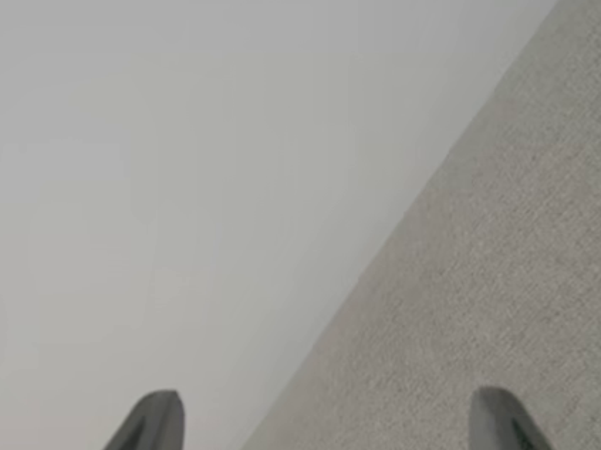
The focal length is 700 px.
- What depth does the camera see the surface at (353,416) at? Measure in meters.
= 0.37
- Find the distance between the surface at (294,166) and the camera. Measure in meters.
= 0.61
- Q: distance between the surface at (80,16) and the surface at (353,416)? Measure in meters.
= 0.38
- does the surface at (73,347) sit closer to the lens than the surface at (532,287) does
Reply YES or NO.
= NO
- distance from camera to the surface at (80,16)? Measure in meters.
= 0.56
- depth of the surface at (394,348)
Measure in meters.
= 0.36
- Please report the distance between the lens and the surface at (272,148). Measure in meters.
= 0.61
